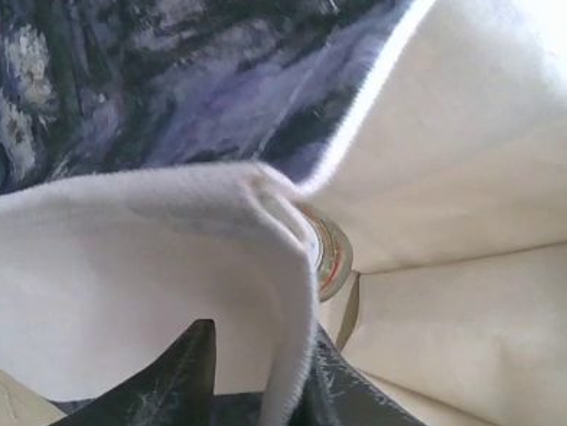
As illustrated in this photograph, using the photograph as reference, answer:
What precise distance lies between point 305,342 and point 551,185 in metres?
0.21

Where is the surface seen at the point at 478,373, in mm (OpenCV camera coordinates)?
(112, 92, 319)

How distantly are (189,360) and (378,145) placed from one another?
219 millimetres

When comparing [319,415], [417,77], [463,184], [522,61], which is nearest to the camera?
[319,415]

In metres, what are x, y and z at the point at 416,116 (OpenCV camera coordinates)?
(0.065, -0.047, 0.274)

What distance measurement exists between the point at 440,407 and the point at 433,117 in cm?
18.7

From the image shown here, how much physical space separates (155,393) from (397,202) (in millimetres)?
271

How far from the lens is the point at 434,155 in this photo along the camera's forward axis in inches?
11.37

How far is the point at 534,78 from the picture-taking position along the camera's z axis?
227 mm

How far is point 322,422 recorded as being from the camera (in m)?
0.08

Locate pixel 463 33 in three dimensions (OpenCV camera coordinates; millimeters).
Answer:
(73, -72, 228)

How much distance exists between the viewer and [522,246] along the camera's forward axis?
316 mm

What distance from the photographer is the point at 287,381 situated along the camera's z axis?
0.10m

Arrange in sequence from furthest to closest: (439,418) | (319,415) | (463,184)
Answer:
(439,418), (463,184), (319,415)

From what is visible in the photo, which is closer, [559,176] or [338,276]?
[559,176]

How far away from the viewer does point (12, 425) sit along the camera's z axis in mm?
299

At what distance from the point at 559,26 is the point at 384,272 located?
240mm

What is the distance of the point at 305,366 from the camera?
0.10 m

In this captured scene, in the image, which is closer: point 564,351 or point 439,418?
point 564,351

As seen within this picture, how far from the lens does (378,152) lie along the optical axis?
31.2 cm

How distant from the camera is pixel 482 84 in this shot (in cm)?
24.1

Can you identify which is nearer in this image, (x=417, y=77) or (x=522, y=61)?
(x=522, y=61)

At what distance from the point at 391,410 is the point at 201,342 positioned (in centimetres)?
5.2
